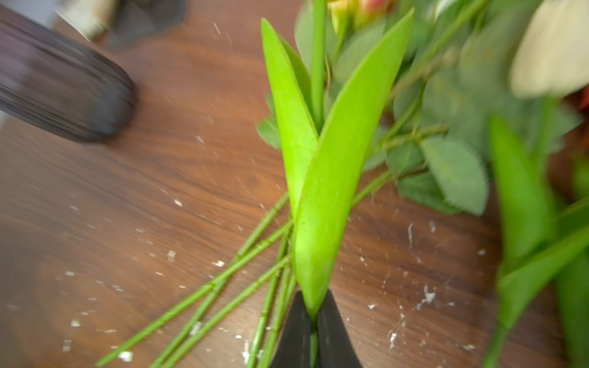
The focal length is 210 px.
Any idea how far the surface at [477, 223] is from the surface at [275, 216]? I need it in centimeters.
15.4 centimeters

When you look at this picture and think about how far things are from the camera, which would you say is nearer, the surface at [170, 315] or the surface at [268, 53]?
The surface at [268, 53]

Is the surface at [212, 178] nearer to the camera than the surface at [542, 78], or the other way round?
The surface at [542, 78]

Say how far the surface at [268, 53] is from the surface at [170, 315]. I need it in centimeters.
22.6 centimeters

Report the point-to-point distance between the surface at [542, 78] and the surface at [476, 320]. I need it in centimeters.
14.0 centimeters

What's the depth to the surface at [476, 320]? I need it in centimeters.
13.5 centimeters

